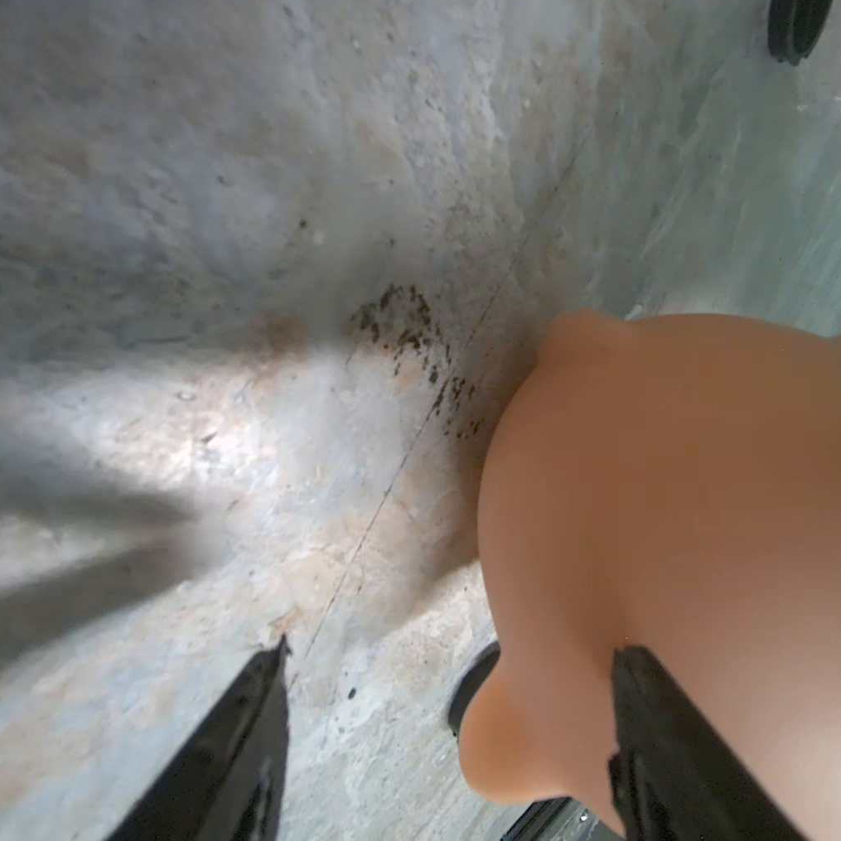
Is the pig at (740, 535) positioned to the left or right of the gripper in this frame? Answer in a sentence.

To line up with the pig at (740, 535), the gripper must shift right.

